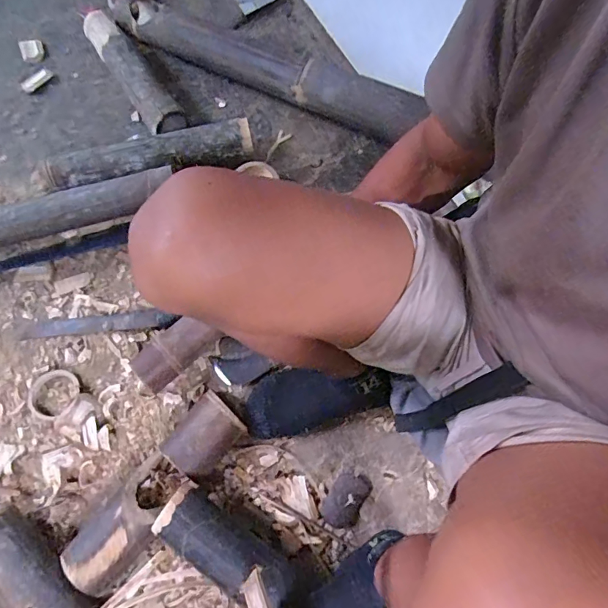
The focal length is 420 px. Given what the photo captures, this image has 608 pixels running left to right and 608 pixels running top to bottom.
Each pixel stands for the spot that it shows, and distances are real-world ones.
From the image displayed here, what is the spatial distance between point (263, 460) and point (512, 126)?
20.68 inches

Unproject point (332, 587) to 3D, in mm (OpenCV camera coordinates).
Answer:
(34, 344, 528)

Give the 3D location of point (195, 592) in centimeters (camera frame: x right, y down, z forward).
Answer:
(-14.3, 38.2, 57.1)

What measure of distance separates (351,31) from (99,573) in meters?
1.183

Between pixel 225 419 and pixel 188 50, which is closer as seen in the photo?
pixel 225 419

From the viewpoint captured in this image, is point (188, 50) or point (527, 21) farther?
point (188, 50)

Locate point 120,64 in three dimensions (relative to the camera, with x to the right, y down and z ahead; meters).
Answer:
(-0.354, -0.463, 0.796)

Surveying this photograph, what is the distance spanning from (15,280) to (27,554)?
0.406 meters

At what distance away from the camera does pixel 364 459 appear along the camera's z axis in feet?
2.076

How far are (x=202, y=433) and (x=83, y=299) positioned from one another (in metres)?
0.317

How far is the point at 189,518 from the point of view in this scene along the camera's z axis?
51.3cm

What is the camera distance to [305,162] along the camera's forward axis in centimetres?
80.4

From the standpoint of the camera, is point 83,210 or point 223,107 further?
point 223,107

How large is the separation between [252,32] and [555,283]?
2.914 ft

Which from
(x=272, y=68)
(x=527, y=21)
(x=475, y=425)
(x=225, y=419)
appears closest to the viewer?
(x=527, y=21)

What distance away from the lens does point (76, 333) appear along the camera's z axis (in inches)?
26.66

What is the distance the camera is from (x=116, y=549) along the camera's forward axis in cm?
53.6

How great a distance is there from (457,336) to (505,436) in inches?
4.96

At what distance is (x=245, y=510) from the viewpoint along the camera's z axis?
0.603 m

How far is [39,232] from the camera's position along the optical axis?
0.684 metres

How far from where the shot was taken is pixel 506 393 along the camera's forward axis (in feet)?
1.303

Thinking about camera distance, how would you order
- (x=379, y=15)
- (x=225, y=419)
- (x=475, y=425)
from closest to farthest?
(x=475, y=425) < (x=225, y=419) < (x=379, y=15)

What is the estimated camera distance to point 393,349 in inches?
16.20
